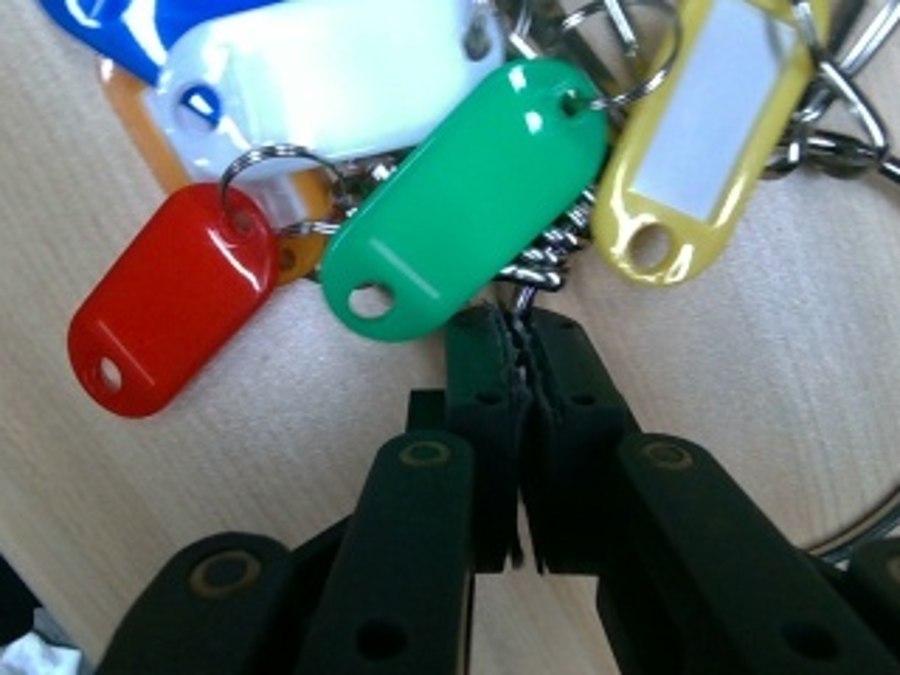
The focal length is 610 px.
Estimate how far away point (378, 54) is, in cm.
8.8
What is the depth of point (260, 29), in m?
0.09
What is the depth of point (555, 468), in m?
0.08
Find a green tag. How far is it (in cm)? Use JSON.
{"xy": [468, 198], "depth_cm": 9.0}
